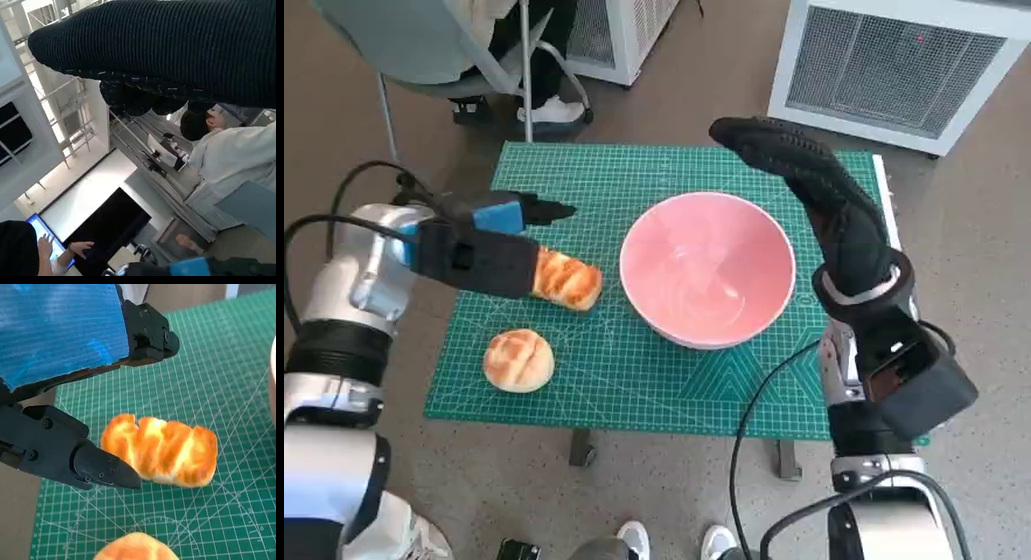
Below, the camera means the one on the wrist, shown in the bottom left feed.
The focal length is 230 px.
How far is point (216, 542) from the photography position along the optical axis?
193 millimetres

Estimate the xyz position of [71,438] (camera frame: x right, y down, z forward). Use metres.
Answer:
(-0.027, 0.007, 0.091)

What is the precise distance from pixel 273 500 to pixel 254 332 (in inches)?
9.22

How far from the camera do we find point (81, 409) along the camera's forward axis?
30.5cm

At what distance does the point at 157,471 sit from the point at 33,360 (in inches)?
6.40

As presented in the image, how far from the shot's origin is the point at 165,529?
8.12 inches

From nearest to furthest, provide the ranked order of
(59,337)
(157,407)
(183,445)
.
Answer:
(59,337)
(183,445)
(157,407)

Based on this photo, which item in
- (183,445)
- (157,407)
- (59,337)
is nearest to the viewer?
(59,337)

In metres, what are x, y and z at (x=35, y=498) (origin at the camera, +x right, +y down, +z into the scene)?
(-0.115, 0.086, 0.251)

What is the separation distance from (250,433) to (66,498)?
20.9 centimetres

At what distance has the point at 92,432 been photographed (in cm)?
28.2

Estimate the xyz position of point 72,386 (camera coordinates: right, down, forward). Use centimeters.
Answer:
(-9.7, -5.3, 33.4)

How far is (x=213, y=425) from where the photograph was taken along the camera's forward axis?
254 millimetres

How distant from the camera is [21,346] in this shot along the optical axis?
0.180ft

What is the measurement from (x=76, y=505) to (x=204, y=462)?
14.0cm

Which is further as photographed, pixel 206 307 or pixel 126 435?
pixel 206 307

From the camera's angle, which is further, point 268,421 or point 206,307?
point 206,307

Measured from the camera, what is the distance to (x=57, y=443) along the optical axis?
3.38 inches

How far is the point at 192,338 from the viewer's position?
0.340 metres

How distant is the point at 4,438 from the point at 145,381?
25.4 cm

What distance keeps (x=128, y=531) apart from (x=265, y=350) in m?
0.280

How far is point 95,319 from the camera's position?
0.222 feet
